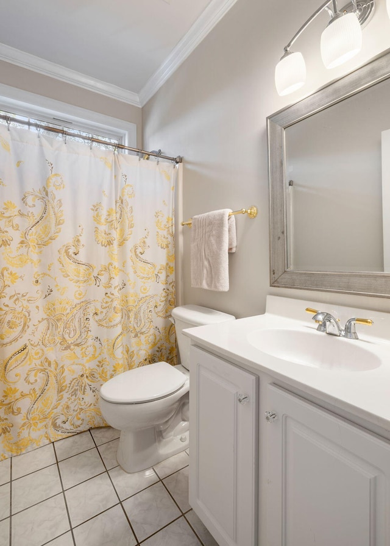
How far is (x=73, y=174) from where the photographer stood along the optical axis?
5.06 feet

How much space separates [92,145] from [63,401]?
62.2 inches

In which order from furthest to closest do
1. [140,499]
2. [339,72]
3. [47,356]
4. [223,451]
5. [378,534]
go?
[47,356] → [140,499] → [339,72] → [223,451] → [378,534]

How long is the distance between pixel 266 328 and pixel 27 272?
1296 millimetres

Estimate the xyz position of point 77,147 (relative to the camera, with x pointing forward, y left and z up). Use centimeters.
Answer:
(154, 70, 75)

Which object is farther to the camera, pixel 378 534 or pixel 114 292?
pixel 114 292

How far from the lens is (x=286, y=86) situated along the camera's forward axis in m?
1.03

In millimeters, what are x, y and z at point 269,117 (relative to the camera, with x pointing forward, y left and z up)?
(1194, -342, 717)

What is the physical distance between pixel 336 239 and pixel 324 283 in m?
0.17

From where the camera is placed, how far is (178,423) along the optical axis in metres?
1.51

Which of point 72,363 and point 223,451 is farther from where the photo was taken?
point 72,363

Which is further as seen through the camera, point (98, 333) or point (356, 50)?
point (98, 333)

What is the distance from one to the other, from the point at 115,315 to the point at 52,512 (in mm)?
940

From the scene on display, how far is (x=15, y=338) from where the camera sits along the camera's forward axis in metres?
1.41

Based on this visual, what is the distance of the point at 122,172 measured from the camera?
1.70 m

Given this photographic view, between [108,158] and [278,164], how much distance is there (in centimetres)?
107

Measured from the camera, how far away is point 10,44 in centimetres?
179

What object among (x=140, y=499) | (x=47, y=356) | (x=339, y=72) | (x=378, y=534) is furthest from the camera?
(x=47, y=356)

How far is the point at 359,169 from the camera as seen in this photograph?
93cm

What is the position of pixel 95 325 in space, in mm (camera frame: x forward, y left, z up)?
(1626, 627, -328)

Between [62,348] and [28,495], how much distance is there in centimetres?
67

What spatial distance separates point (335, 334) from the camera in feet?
2.93

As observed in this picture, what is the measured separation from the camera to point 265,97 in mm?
1248
